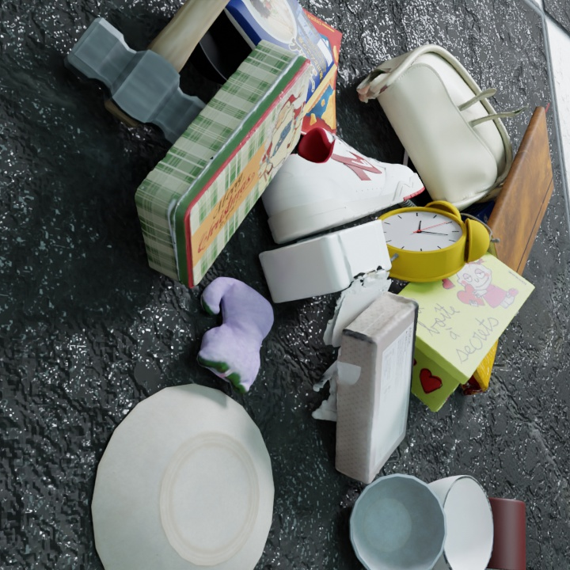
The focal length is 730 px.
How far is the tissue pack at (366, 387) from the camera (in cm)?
73.2
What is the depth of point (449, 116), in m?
0.86
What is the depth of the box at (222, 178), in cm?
62.1
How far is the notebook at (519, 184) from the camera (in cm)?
102.1
